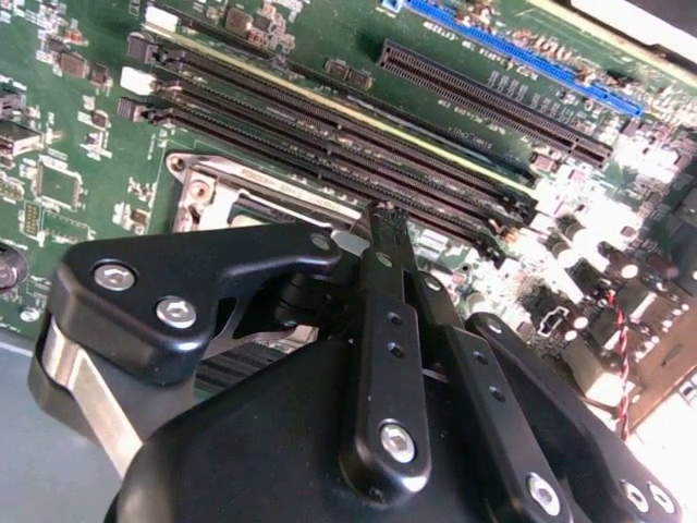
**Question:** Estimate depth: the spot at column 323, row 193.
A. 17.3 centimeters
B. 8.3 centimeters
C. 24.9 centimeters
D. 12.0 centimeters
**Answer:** A

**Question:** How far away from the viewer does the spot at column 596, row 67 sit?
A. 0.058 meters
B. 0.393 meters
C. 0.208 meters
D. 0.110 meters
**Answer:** D

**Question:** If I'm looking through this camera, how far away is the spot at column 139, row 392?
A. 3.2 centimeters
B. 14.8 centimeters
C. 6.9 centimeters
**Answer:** C

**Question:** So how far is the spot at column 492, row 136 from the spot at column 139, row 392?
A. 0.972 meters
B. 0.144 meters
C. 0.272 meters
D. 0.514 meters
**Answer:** B

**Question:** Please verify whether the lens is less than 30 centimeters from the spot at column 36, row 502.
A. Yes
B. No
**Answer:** A

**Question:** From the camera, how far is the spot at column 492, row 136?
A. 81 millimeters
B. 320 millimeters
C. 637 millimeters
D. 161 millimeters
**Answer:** D

